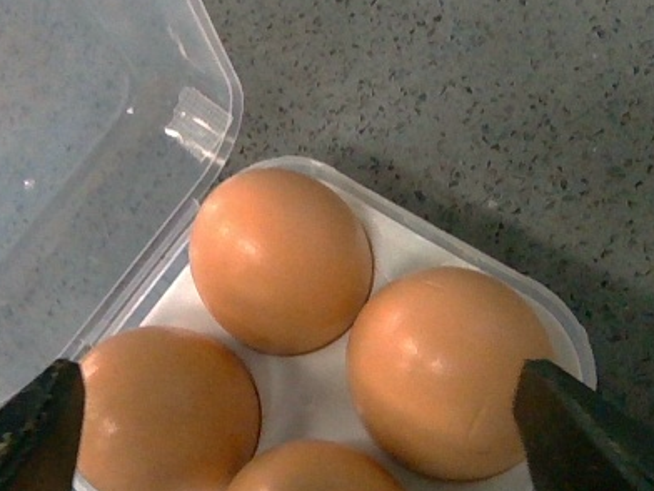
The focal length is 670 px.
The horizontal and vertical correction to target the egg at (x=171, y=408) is 21 millimeters to the left and 32 millimeters down.
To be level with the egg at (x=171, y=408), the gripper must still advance 26 millimeters.
